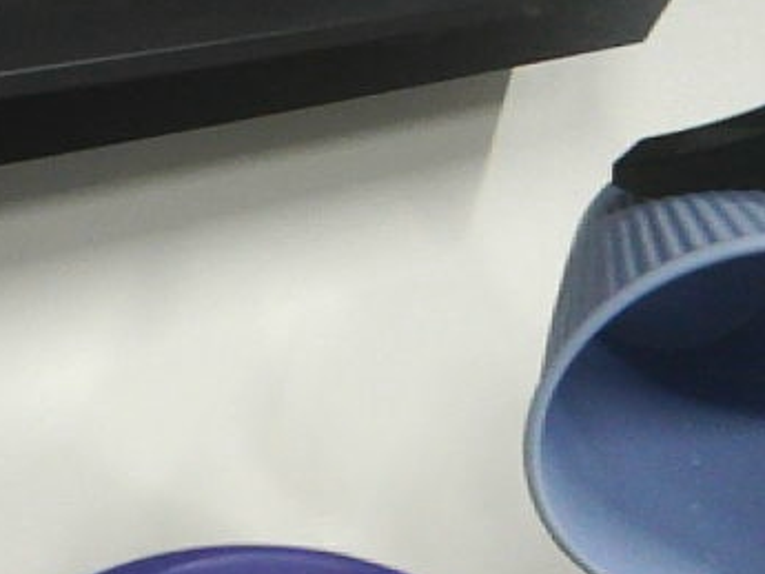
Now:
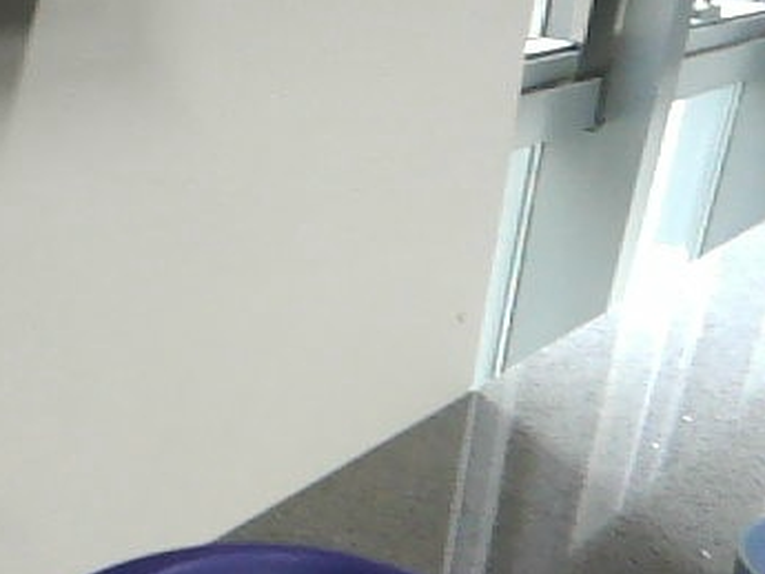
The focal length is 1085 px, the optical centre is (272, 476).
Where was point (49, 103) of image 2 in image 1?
[512, 171]
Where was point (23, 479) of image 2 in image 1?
[465, 504]
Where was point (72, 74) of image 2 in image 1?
[532, 144]
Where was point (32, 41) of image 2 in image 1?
[503, 115]
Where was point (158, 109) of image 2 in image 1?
[604, 167]
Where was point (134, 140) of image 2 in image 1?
[580, 197]
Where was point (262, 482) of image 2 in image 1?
hidden
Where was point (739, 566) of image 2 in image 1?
out of view
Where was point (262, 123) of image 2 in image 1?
hidden
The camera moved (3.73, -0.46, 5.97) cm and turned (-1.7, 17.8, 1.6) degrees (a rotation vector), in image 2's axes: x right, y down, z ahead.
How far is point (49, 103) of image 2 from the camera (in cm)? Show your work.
In image 1: (512, 171)
Lens distortion: small
With the camera's turn undone = (512, 171) rotated by (1.7, -17.8, -1.6) degrees = (162, 140)
Parallax in x = 162 - 49 = 113 px
Pixels from centre = 162 - 272 = -110 px
Depth = (focal length · move right - pixels from centre · move ahead) / parallax = (1085 · 3.73 - (-110) · 5.97) / 113 = (4047.05 - (-656.7)) / 113 = 4703.75 / 113 = 41.6 cm
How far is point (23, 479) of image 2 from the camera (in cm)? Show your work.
In image 1: (465, 504)
Lens distortion: small
With the camera's turn undone = (465, 504) rotated by (1.7, -17.8, -1.6) degrees = (125, 471)
Parallax in x = 125 - 23 = 102 px
Pixels from centre = 125 - 272 = -147 px
Depth = (focal length · move right - pixels from centre · move ahead) / parallax = (1085 · 3.73 - (-147) · 5.97) / 102 = (4047.05 - (-877.59)) / 102 = 4924.64 / 102 = 48.3 cm
